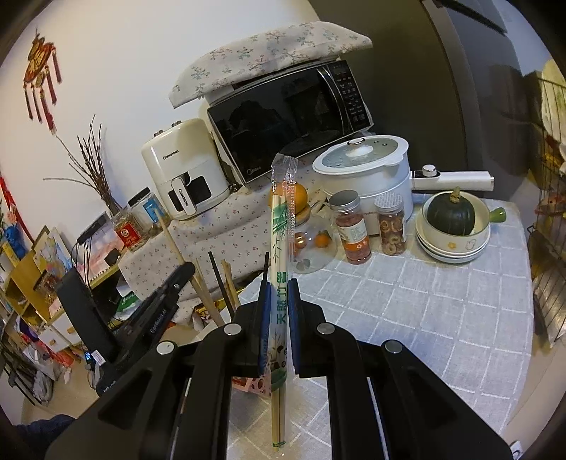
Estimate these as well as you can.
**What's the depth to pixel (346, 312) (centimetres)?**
35.9

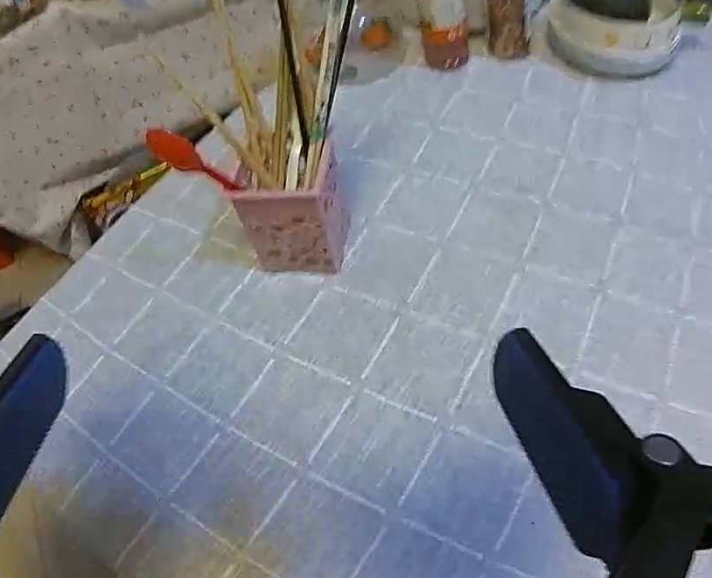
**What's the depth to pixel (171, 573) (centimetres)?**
31.9

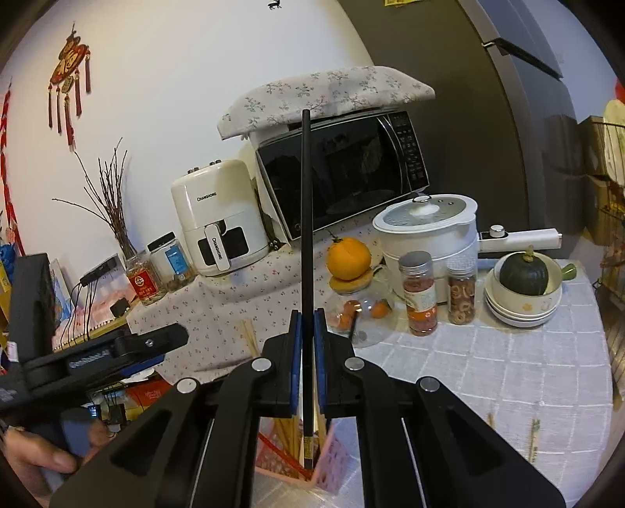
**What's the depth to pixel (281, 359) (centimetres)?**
8.5

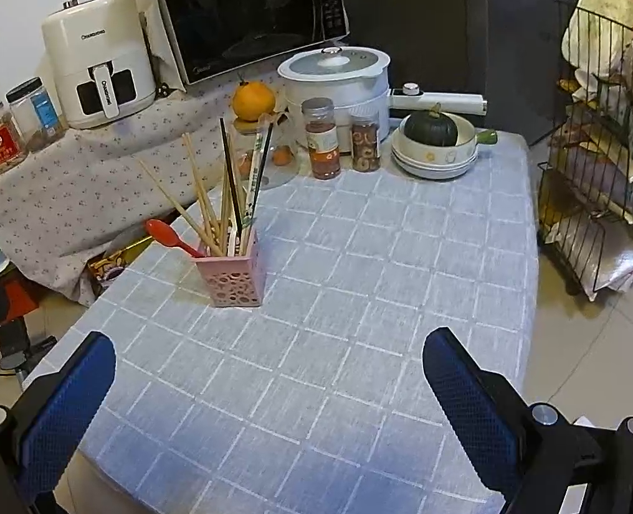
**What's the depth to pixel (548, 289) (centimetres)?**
78.8

